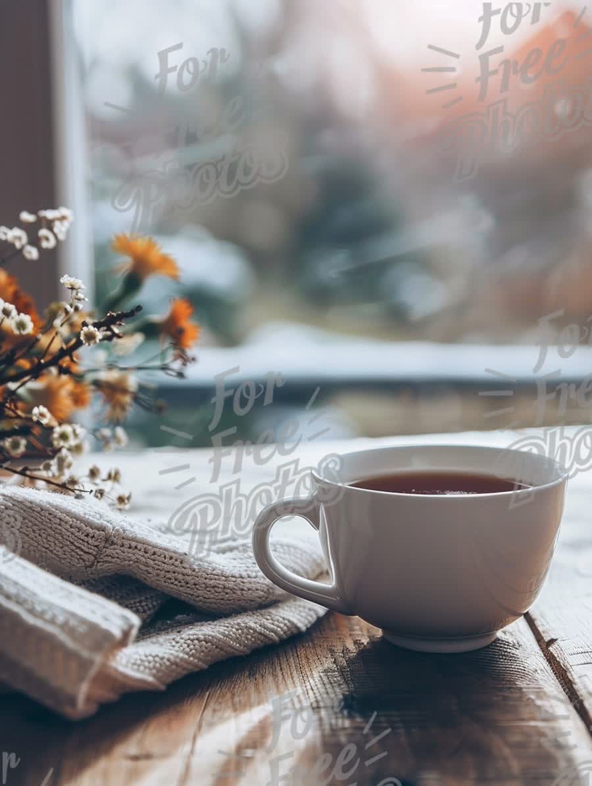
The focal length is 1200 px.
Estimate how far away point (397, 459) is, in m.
0.54
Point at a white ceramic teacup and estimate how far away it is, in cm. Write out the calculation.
Location: (427, 544)
Edge pixels: (256, 556), (555, 537)
Span in pixels = sqrt((555 - 256)**2 + (556 - 537)**2) = 300 px
Physical span ~ 11.6 cm
Distance = focal length * physical span / span in pixels = 1200 * 11.6 / 300 = 46.4 cm
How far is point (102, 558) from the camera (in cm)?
48.5
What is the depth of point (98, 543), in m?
0.48
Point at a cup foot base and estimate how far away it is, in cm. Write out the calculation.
Location: (439, 643)
Edge pixels: (386, 640), (494, 640)
Span in pixels = 494 - 386 = 108 px
Physical span ~ 4.3 cm
Distance = focal length * physical span / span in pixels = 1200 * 4.3 / 108 = 47.8 cm
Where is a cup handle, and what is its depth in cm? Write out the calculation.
Location: (278, 569)
Edge pixels: (270, 504), (334, 611)
Span in pixels = sqrt((334 - 270)**2 + (611 - 504)**2) = 125 px
Physical span ~ 5.1 cm
Distance = focal length * physical span / span in pixels = 1200 * 5.1 / 125 = 49.0 cm
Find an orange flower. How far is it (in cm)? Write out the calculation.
Location: (145, 257)
Edge pixels: (113, 240), (178, 276)
Span in pixels = sqrt((178 - 113)**2 + (276 - 240)**2) = 74 px
Physical span ~ 4.2 cm
Distance = focal length * physical span / span in pixels = 1200 * 4.2 / 74 = 68.1 cm
